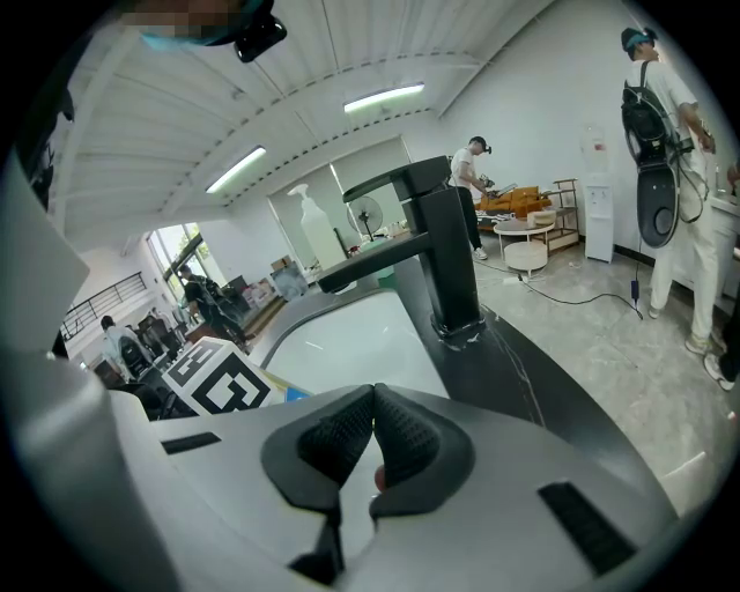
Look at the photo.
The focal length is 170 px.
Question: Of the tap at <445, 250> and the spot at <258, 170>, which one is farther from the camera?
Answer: The more distant is the spot at <258, 170>.

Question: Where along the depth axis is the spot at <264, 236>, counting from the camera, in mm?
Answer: I'd say 4005 millimeters.

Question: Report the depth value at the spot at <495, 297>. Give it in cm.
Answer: Estimated at 146.2 centimeters.

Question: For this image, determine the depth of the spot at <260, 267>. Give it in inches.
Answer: The depth is 169.7 inches.

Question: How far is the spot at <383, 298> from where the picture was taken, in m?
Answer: Estimated at 0.411 meters.

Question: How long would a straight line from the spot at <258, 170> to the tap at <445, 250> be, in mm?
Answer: About 4683 millimeters apart.

